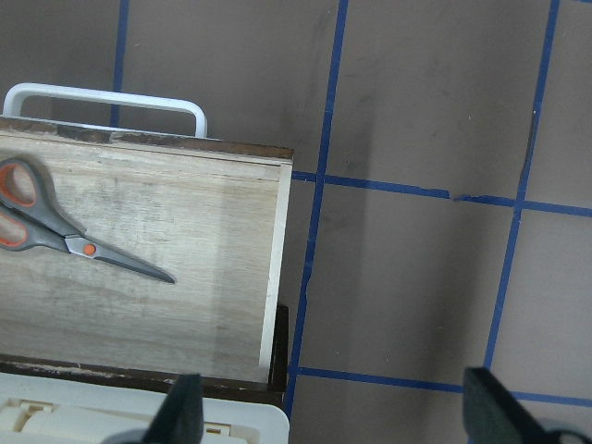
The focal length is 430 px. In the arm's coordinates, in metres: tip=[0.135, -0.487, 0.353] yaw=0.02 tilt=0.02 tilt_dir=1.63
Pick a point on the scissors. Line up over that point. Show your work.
Scissors: pixel (31, 216)
Where the gripper would land: (309, 249)
Gap right in the image ~ -0.254 m
Gap up in the image ~ 0.051 m
Image right, in the arm's axes = (cos(yaw), sin(yaw)) = (cos(0.02), sin(0.02)) = (1.000, 0.020)
Image up, in the arm's axes = (-sin(yaw), cos(yaw)) = (-0.020, 1.000)
Move = gap right * image right + gap up * image up = -0.254 * (1.000, 0.020) + 0.051 * (-0.020, 1.000) = (-0.255, 0.046) m
Goal = tip + move = (0.135, -0.487) + (-0.255, 0.046) = (-0.120, -0.441) m
Distance to move = sqrt((-0.255)**2 + 0.046**2) = 0.259 m
Lined up already (within 0.02 m)? 0.259 >= 0.02, so no
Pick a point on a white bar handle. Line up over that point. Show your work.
White bar handle: pixel (19, 92)
Where the gripper would land: (309, 249)
Gap right in the image ~ -0.244 m
Gap up in the image ~ 0.157 m
Image right, in the arm's axes = (cos(yaw), sin(yaw)) = (cos(0.02), sin(0.02)) = (1.000, 0.020)
Image up, in the arm's axes = (-sin(yaw), cos(yaw)) = (-0.020, 1.000)
Move = gap right * image right + gap up * image up = -0.244 * (1.000, 0.020) + 0.157 * (-0.020, 1.000) = (-0.247, 0.152) m
Goal = tip + move = (0.135, -0.487) + (-0.247, 0.152) = (-0.112, -0.335) m
Distance to move = sqrt((-0.247)**2 + 0.152**2) = 0.290 m
Lined up already (within 0.02 m)? 0.290 >= 0.02, so no
